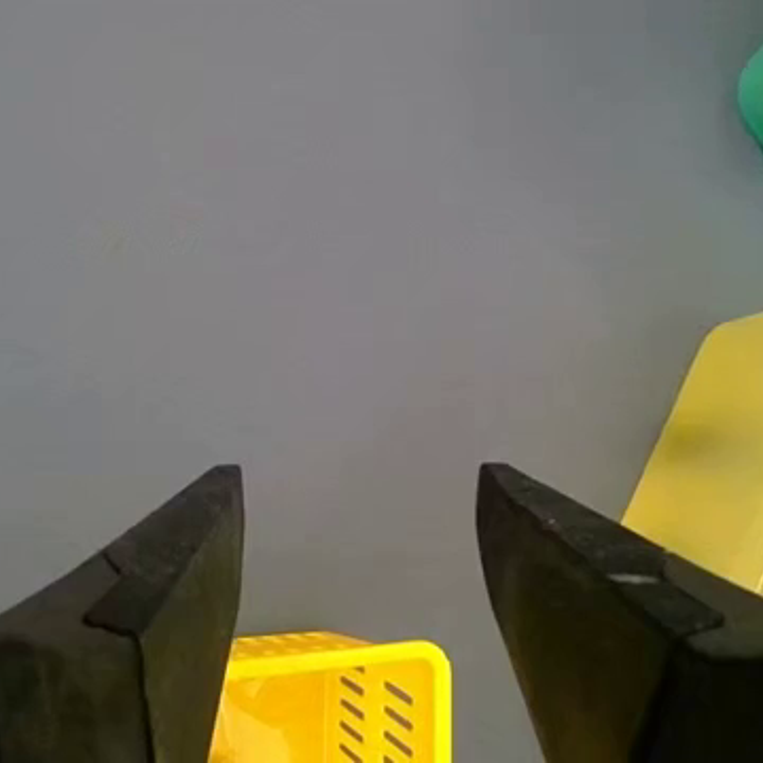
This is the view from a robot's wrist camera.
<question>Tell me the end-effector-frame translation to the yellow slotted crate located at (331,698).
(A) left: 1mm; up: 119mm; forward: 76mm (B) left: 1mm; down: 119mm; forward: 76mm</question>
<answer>(B) left: 1mm; down: 119mm; forward: 76mm</answer>
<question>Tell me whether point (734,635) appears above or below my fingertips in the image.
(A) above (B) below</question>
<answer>(B) below</answer>
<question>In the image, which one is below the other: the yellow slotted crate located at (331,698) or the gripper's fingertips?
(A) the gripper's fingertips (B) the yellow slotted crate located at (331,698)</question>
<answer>(B) the yellow slotted crate located at (331,698)</answer>
